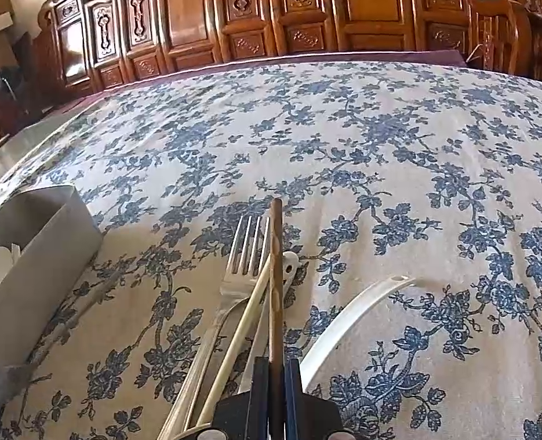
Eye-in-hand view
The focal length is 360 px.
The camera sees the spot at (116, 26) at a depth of 136.9cm.
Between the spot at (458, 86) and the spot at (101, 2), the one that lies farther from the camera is the spot at (101, 2).
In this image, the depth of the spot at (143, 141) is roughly 44.6cm.
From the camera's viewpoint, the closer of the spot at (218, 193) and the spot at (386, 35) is the spot at (218, 193).
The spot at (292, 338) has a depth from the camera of 17.8cm.
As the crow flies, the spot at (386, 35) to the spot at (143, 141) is 97.0cm.
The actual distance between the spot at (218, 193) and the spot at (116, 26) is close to 154.1cm.
